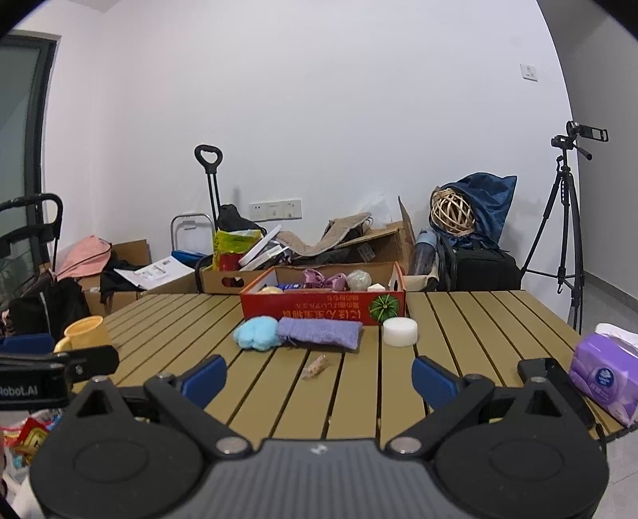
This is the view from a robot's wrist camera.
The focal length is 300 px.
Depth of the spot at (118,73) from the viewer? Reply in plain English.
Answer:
About 121.9 cm from the camera.
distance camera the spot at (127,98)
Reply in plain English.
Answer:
Around 126.6 cm.
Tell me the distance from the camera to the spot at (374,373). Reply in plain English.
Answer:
I'd say 40.0 cm.
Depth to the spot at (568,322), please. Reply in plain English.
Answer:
About 113.8 cm from the camera.
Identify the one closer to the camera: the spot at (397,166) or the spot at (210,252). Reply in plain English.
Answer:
The spot at (397,166), I think.
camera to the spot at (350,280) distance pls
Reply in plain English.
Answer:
Its depth is about 70.5 cm.
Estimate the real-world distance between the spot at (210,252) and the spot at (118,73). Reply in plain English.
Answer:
149.0 cm
